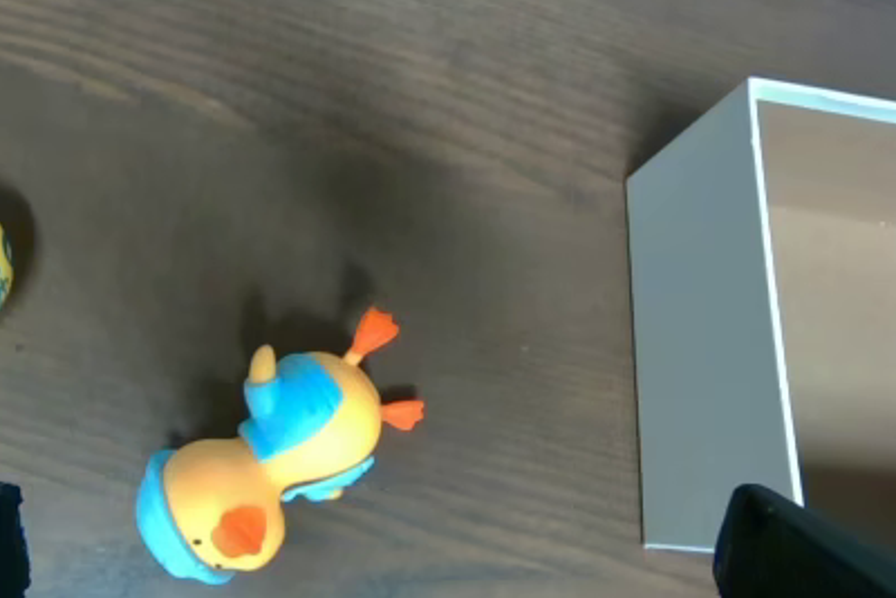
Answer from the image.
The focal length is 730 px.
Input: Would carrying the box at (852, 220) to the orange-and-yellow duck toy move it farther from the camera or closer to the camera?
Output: closer
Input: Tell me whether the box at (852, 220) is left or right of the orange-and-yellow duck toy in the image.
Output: right
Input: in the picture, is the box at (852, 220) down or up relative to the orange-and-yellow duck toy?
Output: up
